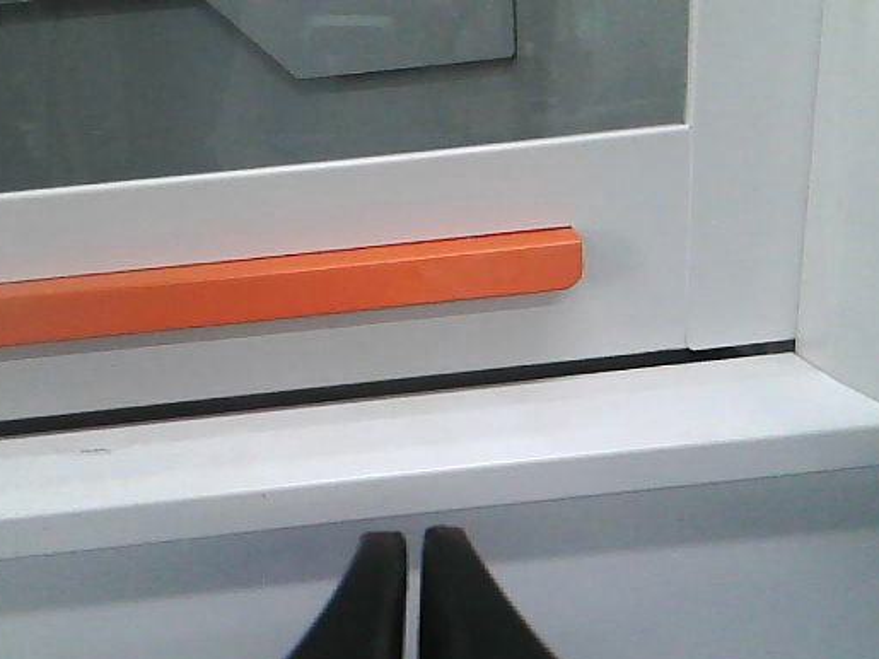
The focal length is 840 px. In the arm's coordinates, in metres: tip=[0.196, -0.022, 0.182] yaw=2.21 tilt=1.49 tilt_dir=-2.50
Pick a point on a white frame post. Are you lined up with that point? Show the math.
White frame post: pixel (873, 190)
Where the gripper would land if lowered straight down: (412, 596)
Error right in the picture: about 0.191 m
Error up in the picture: about 0.250 m
Picture right, in the arm's axes = (cos(yaw), sin(yaw)) = (cos(2.21), sin(2.21)) = (-0.597, 0.803)
Picture up, in the arm's axes = (-sin(yaw), cos(yaw)) = (-0.803, -0.597)
Move = error right * picture right + error up * picture up = 0.191 * (-0.597, 0.803) + 0.250 * (-0.803, -0.597) = (-0.315, 0.004) m
New position = tip + move = (0.196, -0.022) + (-0.315, 0.004) = (-0.119, -0.018) m
Length of the move = sqrt((-0.315)^2 + 0.004^2) = 0.315 m
Lined up (within 0.02 m)? 0.315 >= 0.02, so no
